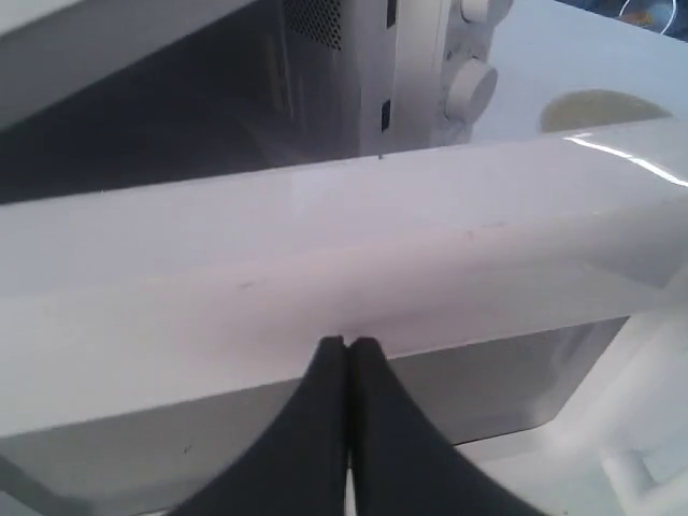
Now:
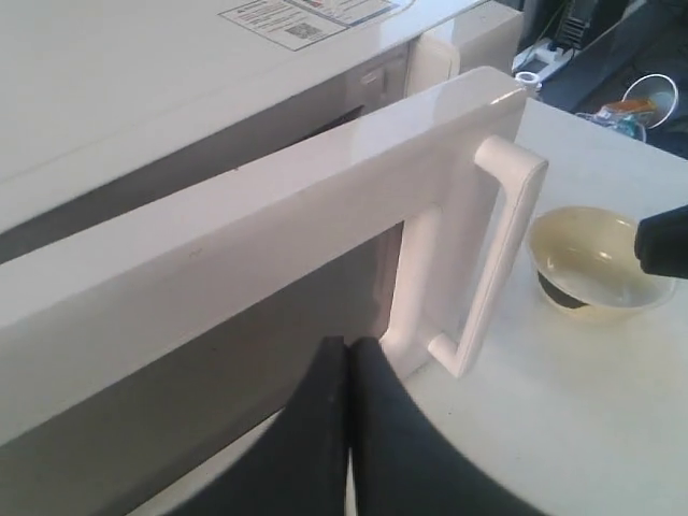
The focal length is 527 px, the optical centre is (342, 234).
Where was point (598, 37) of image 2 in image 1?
out of view
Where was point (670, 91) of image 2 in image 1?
[668, 3]
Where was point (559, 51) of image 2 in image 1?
out of view
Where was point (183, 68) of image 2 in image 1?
out of view
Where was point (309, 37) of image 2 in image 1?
out of view
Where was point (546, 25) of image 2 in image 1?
out of view
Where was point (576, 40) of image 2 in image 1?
out of view
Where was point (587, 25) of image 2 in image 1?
out of view
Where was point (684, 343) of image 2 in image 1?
out of view
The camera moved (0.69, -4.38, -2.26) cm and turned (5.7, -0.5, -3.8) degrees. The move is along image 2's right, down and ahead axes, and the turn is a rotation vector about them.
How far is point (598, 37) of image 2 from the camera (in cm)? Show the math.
In image 1: out of view, so can't triangulate
Depth by eye ~ 240.8 cm
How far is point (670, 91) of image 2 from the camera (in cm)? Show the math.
In image 1: (668, 3)
Lens distortion: small
Corrected for the turn = (668, 3) rotated by (-5.7, 0.5, 3.8) degrees = (675, 83)
Shift in y = 83 - 91 = -8 px, too small to triangulate
Depth by eye ~ 219.5 cm
